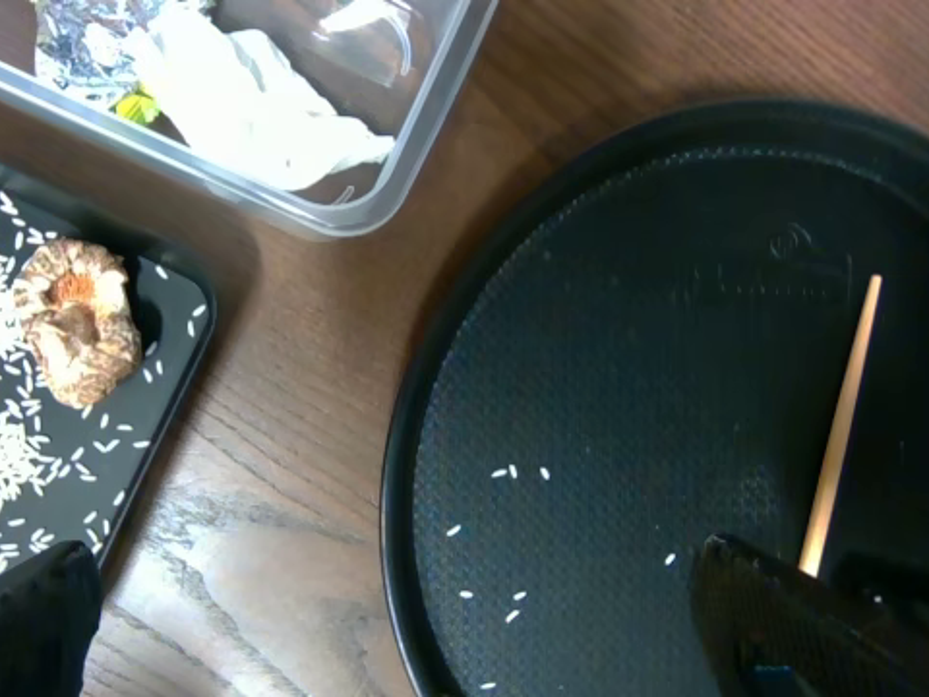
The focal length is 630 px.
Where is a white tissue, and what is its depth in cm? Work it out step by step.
Position in the image: (262, 126)
Opposite edges: (207, 157), (286, 60)
Size in the image = √((286 − 207)² + (157 − 60)²) = 125 px
Physical size ≈ 5.1 cm
Depth = focal length × physical size ÷ size in the image = 630 × 5.1 ÷ 125 = 25.7 cm
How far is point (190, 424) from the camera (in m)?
0.265
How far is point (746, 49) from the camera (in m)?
0.298
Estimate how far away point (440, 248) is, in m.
0.280
